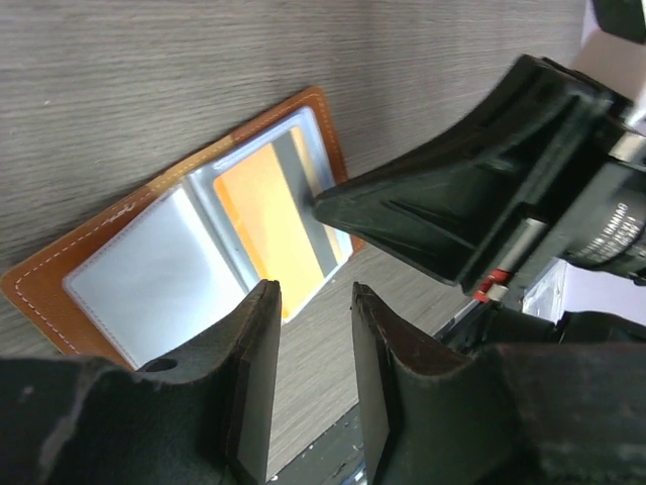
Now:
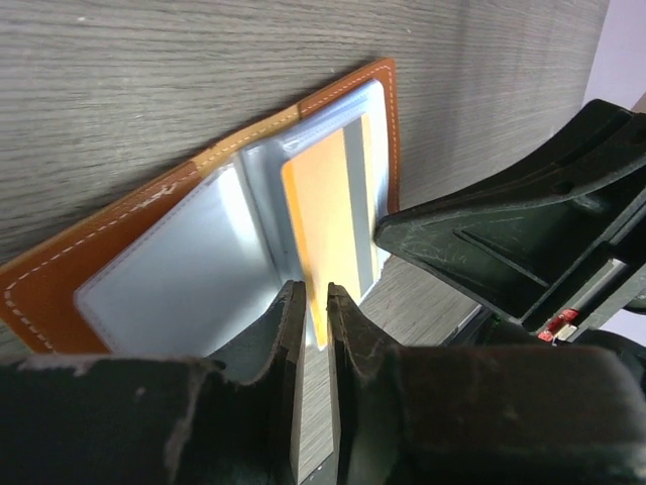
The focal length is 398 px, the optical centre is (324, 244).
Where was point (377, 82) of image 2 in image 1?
[306, 107]
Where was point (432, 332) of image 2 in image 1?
[422, 322]
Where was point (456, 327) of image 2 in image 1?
[452, 319]
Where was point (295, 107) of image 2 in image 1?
[229, 137]
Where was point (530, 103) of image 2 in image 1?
hidden
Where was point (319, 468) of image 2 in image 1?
[311, 447]
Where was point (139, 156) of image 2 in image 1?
[101, 189]
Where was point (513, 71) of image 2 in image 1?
[470, 73]
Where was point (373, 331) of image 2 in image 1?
on the gripper
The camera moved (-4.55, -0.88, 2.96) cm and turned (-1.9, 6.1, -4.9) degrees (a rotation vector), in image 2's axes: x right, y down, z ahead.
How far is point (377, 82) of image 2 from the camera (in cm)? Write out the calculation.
Same point in image 1: (306, 107)
Lens distortion: small
Corrected for the turn = (306, 107) rotated by (1.9, -6.1, 4.9) degrees = (275, 88)
Disparity in x = 275 − 377 = -102 px
Pixels from centre = 275 − 324 = -49 px
Depth = (focal length × move right − pixels from centre × move ahead) ÷ disparity = (398 × (-4.55) − (-49) × 2.96) ÷ (-102) = (-1810.9 − (-145.04)) ÷ (-102) = -1665.86 ÷ (-102) = 16.3 cm
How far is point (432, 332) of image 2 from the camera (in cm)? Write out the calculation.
Same point in image 1: (422, 322)
Lens distortion: small
Corrected for the turn = (422, 322) rotated by (1.9, -6.1, 4.9) degrees = (371, 313)
Disparity in x = 371 − 432 = -61 px
Pixels from centre = 371 − 324 = 47 px
Depth = (focal length × move right − pixels from centre × move ahead) ÷ disparity = (398 × (-4.55) − 47 × 2.96) ÷ (-61) = (-1810.9 − 139.12) ÷ (-61) = -1950.02 ÷ (-61) = 32.0 cm
